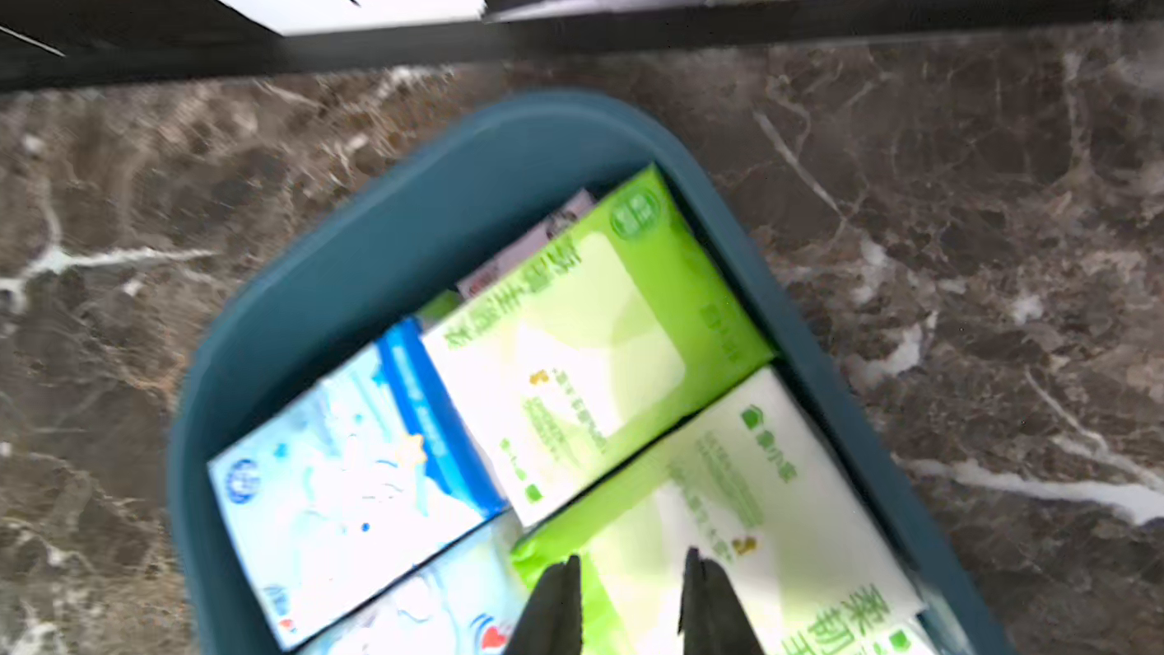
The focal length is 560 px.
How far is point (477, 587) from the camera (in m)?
0.130
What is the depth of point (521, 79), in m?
0.221
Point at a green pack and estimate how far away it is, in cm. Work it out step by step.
Position in the image: (607, 339)
Edge pixels: (469, 431), (711, 262)
Apparent span = sqrt((711 - 469)^2 + (431 - 262)^2) = 295 px
True span: about 7.0 cm
Depth = focal length * true span / apparent span = 560 * 7.0 / 295 = 13.3 cm
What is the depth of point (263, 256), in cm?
23.9
